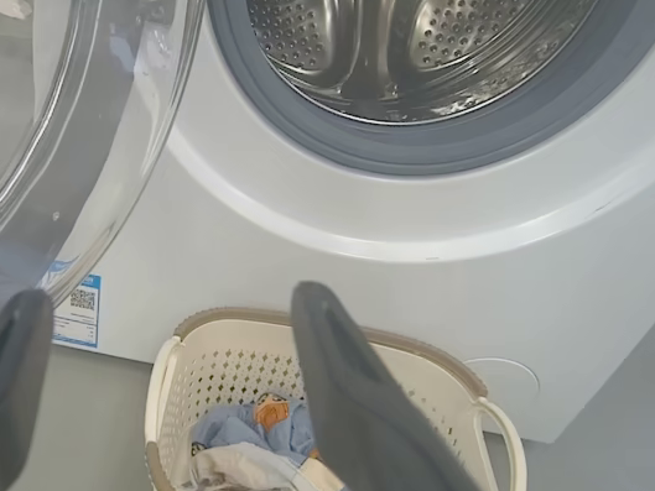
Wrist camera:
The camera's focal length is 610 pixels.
1. Work out how far the surface at x=549, y=170 is from the surface at x=649, y=144. Tell me briefly.
Straight line: 6.9 cm.
2. Estimate the real-world distance between the surface at x=502, y=186 and the surface at x=410, y=10. Tell me briefly.
roughly 16.0 cm
3. Does the camera see the surface at x=98, y=372 from a shorter distance than the surface at x=410, y=10? (Y/N)
N
4. How far does the surface at x=60, y=422 sit from the surface at x=98, y=372? Tell me briefly.
About 6.9 cm.
5. For this image, determine the depth of the surface at x=502, y=186. Answer in a sentence.
The surface at x=502, y=186 sits about 53.6 cm away.
6. I'm checking: the surface at x=649, y=144 further than 20 cm from the camera? (Y/N)
Y
7. I want to know how far the surface at x=549, y=170 is from the camera. Answer in a sentence.
The depth is 52.7 cm.
8. Give me the depth of the surface at x=374, y=251. Answer in a sentence.
It's about 55.9 cm away.
